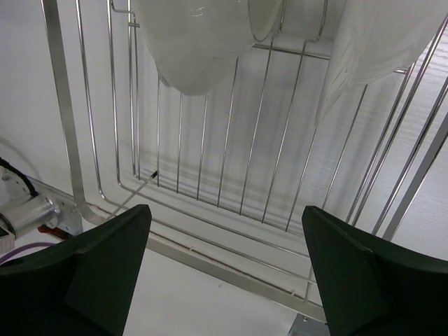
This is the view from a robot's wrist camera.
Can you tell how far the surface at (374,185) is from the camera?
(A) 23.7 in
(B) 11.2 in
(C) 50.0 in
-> B
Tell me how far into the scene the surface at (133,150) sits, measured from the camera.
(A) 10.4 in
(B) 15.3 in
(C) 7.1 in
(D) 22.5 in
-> B
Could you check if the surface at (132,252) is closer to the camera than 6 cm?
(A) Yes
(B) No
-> B
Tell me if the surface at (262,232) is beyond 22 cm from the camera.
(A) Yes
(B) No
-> A
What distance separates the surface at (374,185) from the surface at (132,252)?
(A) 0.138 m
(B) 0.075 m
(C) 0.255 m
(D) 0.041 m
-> C
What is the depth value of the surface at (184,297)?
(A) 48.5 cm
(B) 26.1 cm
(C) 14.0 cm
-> A
